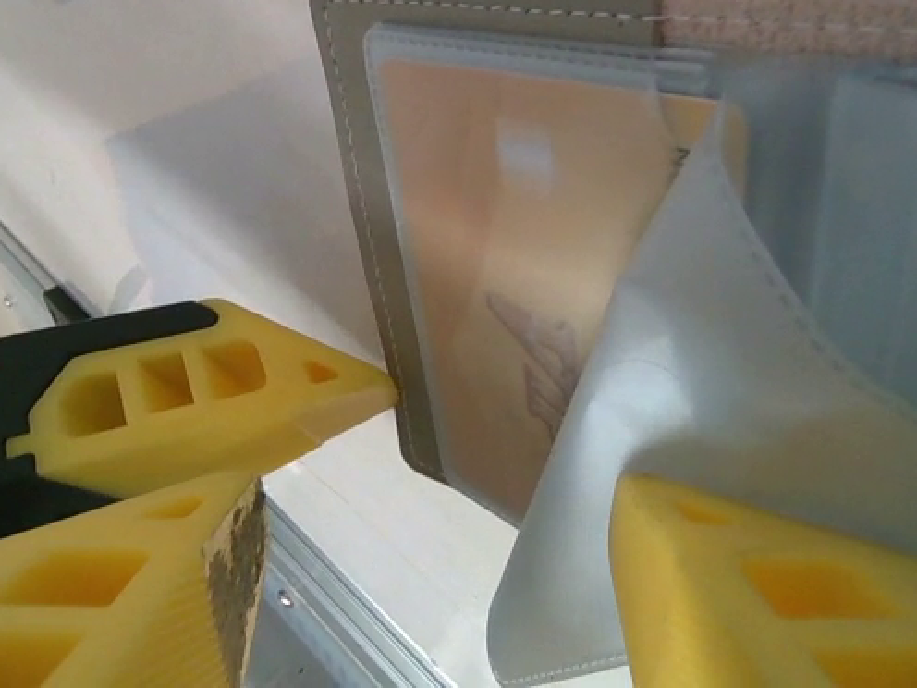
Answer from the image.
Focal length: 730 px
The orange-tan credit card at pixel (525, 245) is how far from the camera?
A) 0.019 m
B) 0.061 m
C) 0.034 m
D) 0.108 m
D)
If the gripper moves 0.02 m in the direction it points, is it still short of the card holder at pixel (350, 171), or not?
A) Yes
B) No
A)
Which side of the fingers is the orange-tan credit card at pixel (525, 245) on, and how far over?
Right: 0.013 m
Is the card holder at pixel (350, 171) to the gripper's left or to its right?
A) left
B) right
A)
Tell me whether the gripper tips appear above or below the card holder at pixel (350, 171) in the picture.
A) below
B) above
A)
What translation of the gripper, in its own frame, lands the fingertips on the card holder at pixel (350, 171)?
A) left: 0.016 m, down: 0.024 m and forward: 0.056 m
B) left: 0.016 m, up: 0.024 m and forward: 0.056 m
B)
